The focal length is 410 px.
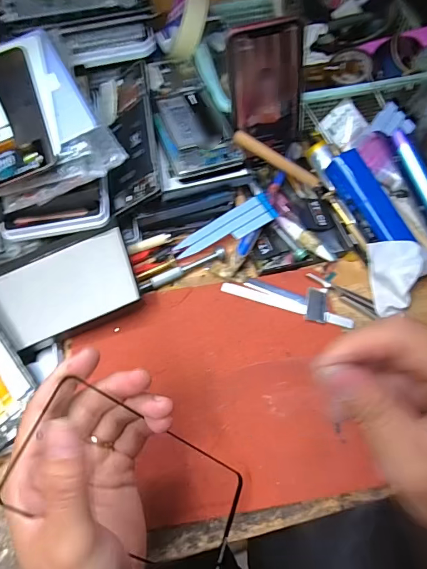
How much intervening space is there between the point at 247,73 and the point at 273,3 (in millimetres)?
181

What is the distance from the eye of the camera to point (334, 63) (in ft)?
1.552

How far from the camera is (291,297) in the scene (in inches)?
15.87

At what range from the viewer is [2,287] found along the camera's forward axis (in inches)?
16.05

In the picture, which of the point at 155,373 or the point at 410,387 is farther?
the point at 155,373

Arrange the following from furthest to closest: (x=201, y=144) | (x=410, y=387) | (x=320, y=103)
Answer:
(x=320, y=103), (x=201, y=144), (x=410, y=387)

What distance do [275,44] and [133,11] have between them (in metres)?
0.162

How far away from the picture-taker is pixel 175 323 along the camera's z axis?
0.394 metres

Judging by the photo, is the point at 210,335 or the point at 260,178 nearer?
the point at 210,335

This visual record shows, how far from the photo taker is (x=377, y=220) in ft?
1.288

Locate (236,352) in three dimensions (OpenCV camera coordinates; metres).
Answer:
(0.022, 0.064, 0.380)

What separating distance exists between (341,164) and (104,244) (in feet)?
0.806

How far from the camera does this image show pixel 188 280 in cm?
41.9

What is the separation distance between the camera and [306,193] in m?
0.455

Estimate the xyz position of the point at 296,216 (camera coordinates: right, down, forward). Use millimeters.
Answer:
(88, -72, 430)

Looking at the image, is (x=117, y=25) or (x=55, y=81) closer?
(x=55, y=81)

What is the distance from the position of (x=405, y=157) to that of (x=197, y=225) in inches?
8.75

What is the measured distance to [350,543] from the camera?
0.403 m

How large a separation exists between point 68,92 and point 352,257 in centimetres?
31.3

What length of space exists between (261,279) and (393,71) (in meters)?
0.290

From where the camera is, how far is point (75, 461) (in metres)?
0.198

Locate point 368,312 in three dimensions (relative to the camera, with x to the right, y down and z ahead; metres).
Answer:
(0.149, 0.027, 0.391)

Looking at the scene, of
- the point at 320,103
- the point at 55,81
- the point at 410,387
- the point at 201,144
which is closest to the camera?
the point at 410,387
